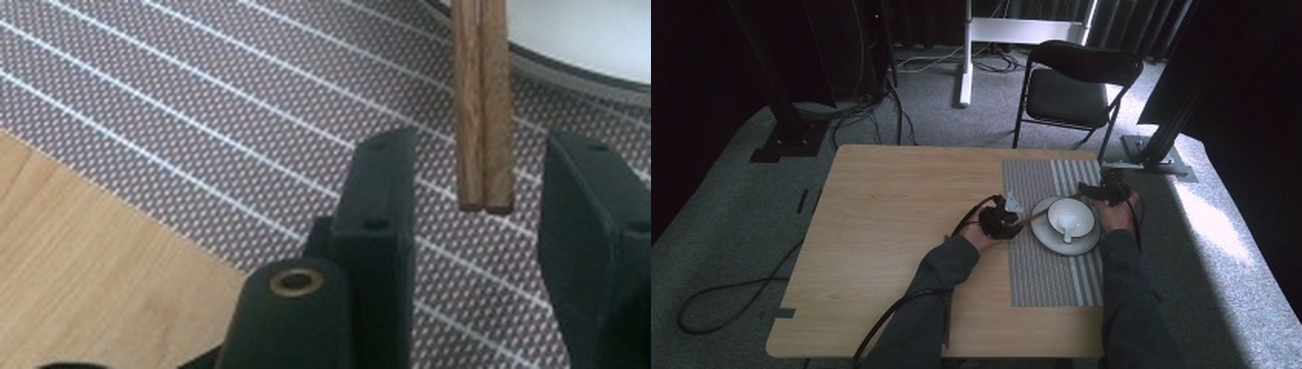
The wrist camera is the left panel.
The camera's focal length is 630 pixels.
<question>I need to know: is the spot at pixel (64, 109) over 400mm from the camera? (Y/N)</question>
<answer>N</answer>
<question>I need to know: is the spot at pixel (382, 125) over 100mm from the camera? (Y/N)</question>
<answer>Y</answer>
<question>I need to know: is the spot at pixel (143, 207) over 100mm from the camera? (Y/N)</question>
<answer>Y</answer>
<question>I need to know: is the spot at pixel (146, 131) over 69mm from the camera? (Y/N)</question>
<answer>Y</answer>
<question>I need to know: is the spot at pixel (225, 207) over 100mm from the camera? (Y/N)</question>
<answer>Y</answer>
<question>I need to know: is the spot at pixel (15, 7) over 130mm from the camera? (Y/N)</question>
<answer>Y</answer>
